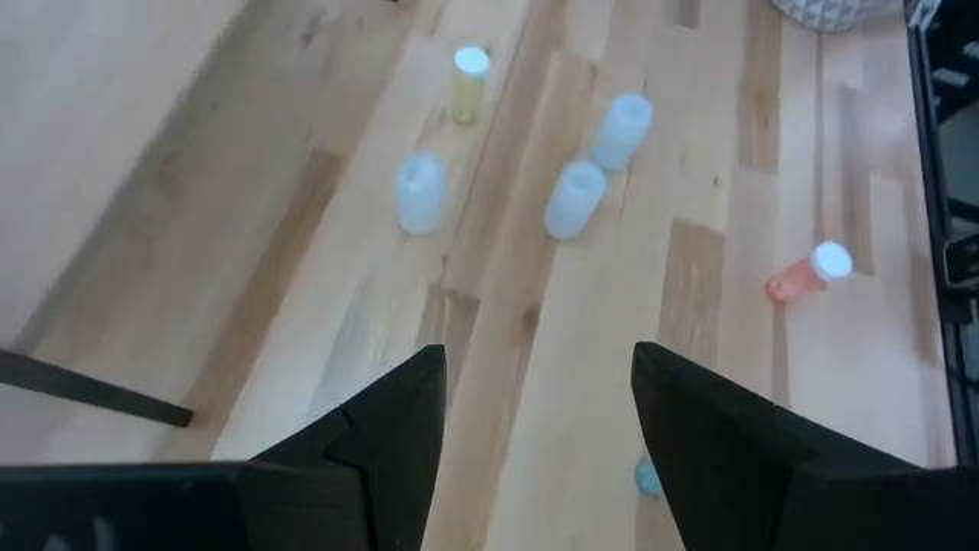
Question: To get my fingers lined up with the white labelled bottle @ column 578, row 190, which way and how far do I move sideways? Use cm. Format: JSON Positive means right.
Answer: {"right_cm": 4.6}

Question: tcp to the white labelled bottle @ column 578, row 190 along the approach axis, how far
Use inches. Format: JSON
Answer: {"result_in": 9.4}

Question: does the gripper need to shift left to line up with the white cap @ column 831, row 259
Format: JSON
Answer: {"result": false}

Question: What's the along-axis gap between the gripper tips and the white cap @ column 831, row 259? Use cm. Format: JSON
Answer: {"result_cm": 22.7}

